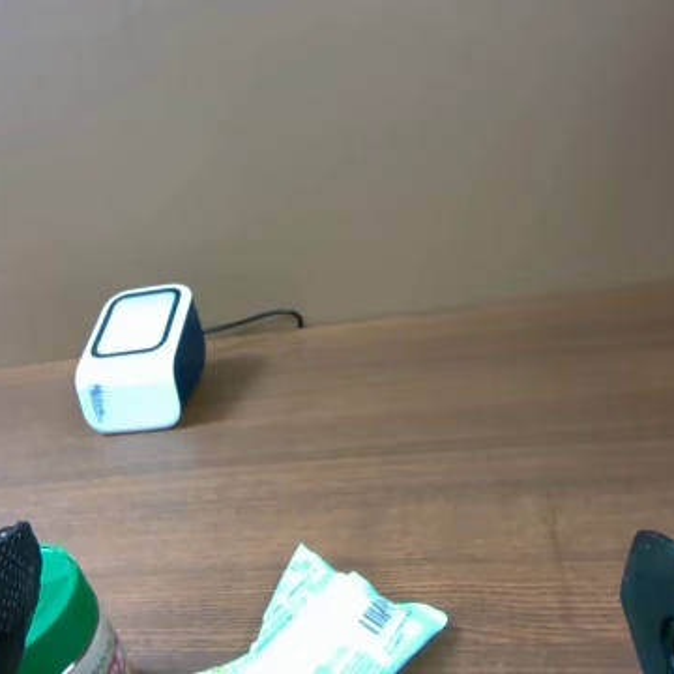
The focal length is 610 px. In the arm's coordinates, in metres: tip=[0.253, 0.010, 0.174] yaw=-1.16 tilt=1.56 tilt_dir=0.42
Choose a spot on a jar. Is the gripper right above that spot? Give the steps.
Jar: at (72, 644)
Spot straight below the gripper: below the image
Error right in the image ≈ -0.122 m
Error up in the image ≈ 0.086 m
Image right, in the arm's axes = (cos(yaw), sin(yaw)) = (cos(-1.16), sin(-1.16)) = (0.399, -0.917)
Image up, in the arm's axes = (-sin(yaw), cos(yaw)) = (0.917, 0.399)
Move = error right × image right + error up × image up = -0.122 × (0.399, -0.917) + 0.086 × (0.917, 0.399) = (0.030, 0.146) m
Goal = tip + move = (0.253, 0.010) + (0.030, 0.146) = (0.283, 0.156) m
Distance to move = √(0.030² + 0.146²) = 0.149 m
Lined up (within 0.02 m)? 0.149 ≥ 0.02, so no
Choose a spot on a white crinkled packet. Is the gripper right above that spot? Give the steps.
White crinkled packet: at (339, 630)
Spot straight below the gripper: below the image
Error right in the image ≈ -0.025 m
Error up in the image ≈ 0.115 m
Image right, in the arm's axes = (cos(yaw), sin(yaw)) = (cos(-1.16), sin(-1.16)) = (0.399, -0.917)
Image up, in the arm's axes = (-sin(yaw), cos(yaw)) = (0.917, 0.399)
Move = error right × image right + error up × image up = -0.025 × (0.399, -0.917) + 0.115 × (0.917, 0.399) = (0.095, 0.069) m
Goal = tip + move = (0.253, 0.010) + (0.095, 0.069) = (0.348, 0.079) m
Distance to move = √(0.095² + 0.069²) = 0.117 m
Lined up (within 0.02 m)? 0.117 ≥ 0.02, so no
